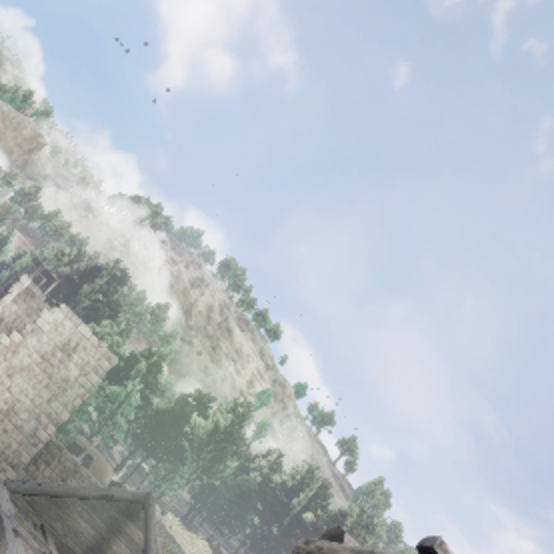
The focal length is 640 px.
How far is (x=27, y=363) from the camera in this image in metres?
30.7

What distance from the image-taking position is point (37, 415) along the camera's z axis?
31.0 m

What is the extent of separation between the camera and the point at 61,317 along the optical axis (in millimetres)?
31479

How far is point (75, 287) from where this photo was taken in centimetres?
7677

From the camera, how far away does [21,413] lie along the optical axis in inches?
1206

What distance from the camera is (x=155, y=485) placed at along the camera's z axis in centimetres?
7779

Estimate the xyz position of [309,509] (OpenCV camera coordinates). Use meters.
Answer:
(2.96, 26.44, 84.79)

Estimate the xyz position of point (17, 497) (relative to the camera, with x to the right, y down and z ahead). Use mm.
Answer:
(-9416, 7570, 23829)

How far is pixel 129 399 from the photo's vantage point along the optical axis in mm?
78083

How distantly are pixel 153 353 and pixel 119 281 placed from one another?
1035cm

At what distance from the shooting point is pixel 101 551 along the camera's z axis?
25197 mm

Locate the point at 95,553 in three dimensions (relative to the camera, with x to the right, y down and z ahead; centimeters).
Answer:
(-683, 969, 2510)

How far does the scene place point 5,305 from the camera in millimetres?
33693
